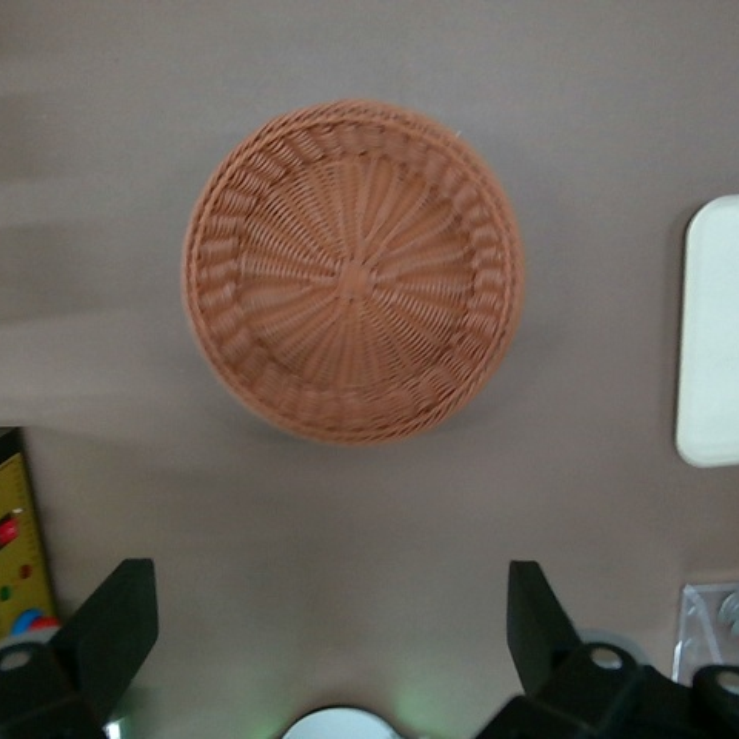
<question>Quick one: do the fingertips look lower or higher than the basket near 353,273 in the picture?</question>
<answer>lower</answer>
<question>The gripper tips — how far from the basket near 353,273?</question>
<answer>approximately 16.4 inches</answer>
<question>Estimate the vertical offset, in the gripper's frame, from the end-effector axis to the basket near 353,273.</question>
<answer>3.2 inches up</answer>
